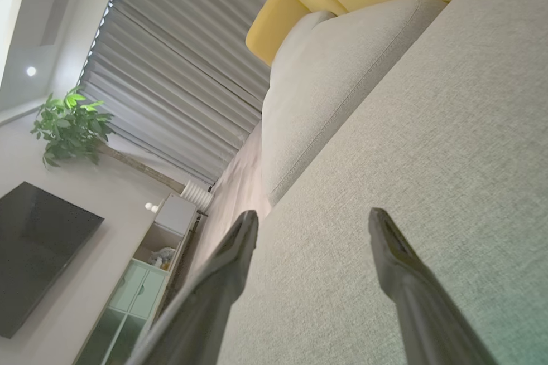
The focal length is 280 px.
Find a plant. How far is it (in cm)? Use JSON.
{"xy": [70, 126], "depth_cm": 266.7}
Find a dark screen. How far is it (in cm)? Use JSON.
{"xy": [14, 257], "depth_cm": 188.9}
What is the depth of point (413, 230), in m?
0.18
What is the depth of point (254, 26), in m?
2.56
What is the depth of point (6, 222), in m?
2.00
